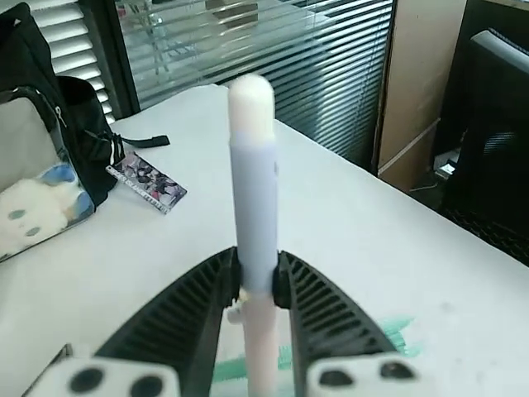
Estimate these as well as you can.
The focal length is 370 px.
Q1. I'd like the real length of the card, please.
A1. 9.4 centimeters

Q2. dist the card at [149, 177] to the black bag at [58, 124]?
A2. 13.2 centimeters

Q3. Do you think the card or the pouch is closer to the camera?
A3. The pouch

